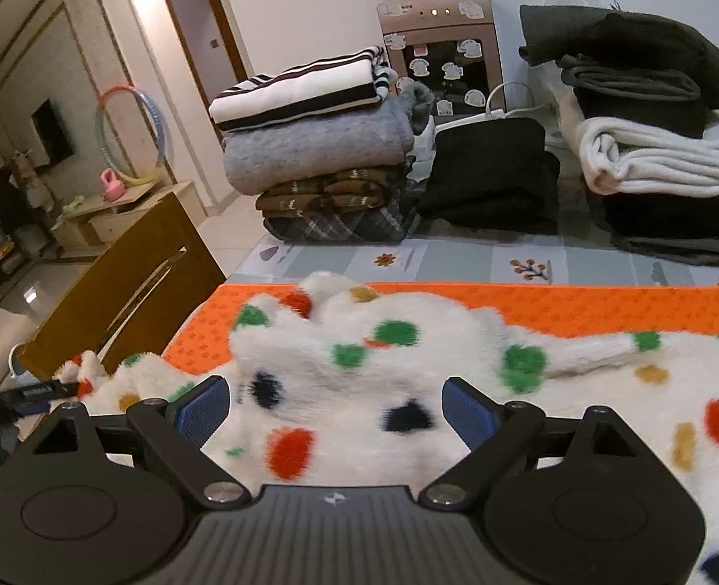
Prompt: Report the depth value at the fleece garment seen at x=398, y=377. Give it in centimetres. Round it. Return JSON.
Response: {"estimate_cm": 25}

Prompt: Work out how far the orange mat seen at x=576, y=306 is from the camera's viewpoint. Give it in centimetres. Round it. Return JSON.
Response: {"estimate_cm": 38}

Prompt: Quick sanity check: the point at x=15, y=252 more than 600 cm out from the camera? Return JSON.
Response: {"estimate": false}

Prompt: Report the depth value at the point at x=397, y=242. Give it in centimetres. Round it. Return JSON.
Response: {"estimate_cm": 55}

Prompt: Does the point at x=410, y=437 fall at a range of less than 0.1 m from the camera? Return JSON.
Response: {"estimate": false}

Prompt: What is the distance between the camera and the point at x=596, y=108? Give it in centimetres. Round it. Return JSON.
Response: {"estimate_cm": 39}

